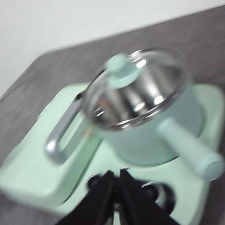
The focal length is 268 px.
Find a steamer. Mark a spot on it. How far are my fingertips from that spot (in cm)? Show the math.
Where the fingertips would meet: pixel (117, 179), depth ≈ 12.3 cm
Steamer: pixel (158, 129), depth ≈ 32.1 cm
Ahead = object depth - fingertip depth = 32.1 - 12.3 = 19.8 cm
Right of the fingertips ≈ 5.1 cm
Down from the fingertips ≈ -1.2 cm
Straight-line distance = sqrt(ahead^2 + right^2 + down^2) = sqrt(19.8^2 + 5.1^2 + (-1.2)^2) = 20.5 cm
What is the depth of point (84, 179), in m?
0.408
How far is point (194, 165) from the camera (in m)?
0.266
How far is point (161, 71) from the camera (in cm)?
37.2
